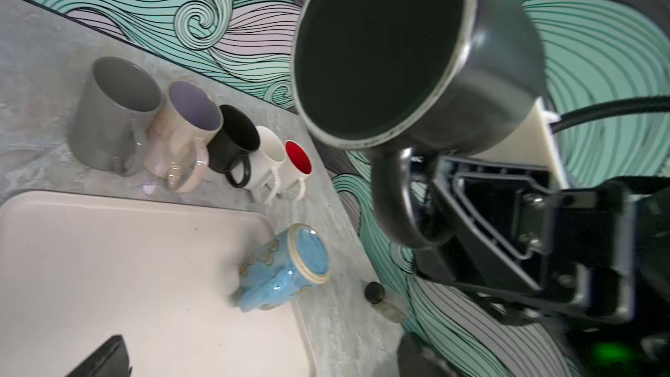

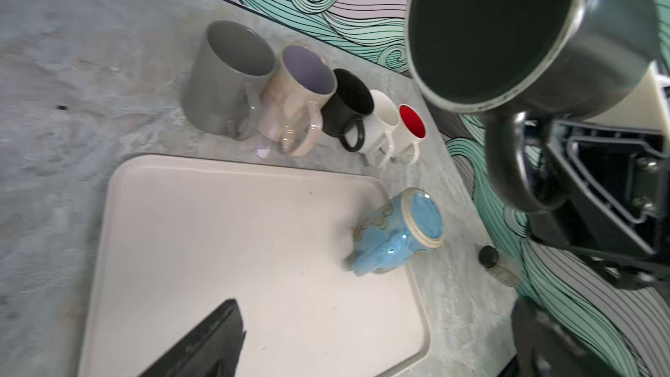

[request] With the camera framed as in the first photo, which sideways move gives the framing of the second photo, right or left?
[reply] left
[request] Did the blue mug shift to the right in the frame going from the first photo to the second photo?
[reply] yes
